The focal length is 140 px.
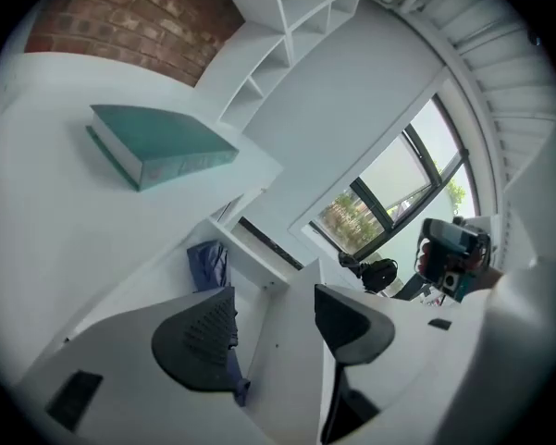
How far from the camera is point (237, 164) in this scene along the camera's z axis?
0.36 meters

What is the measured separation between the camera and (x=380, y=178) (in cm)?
135.9

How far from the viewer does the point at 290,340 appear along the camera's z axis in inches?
8.12

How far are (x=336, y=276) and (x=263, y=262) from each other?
63.15 inches

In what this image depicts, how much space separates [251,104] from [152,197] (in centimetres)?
87.5

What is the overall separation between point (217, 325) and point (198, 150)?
21.2cm

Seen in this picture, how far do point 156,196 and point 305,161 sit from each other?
3.734 feet

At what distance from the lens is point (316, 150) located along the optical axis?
103.8cm

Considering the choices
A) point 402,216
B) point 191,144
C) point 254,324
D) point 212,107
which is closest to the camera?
point 191,144

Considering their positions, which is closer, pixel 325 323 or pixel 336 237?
pixel 325 323

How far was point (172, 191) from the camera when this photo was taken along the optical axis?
0.469ft

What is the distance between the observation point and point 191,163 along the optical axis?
0.17 meters

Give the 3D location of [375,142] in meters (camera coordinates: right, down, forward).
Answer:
(0.797, -0.650, 0.924)

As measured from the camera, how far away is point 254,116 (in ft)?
3.19

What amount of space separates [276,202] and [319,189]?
41.0cm

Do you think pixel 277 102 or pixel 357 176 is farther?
pixel 357 176

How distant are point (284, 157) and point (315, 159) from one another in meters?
0.26

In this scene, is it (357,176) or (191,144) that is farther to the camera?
(357,176)

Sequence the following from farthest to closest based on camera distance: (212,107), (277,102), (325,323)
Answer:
(277,102) > (212,107) > (325,323)

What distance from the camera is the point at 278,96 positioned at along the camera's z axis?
879 millimetres

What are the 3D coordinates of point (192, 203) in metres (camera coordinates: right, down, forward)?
(-0.107, -0.023, 0.159)

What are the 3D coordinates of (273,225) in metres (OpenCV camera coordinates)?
(-0.047, 0.028, 1.411)

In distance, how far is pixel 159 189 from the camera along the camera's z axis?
130 millimetres
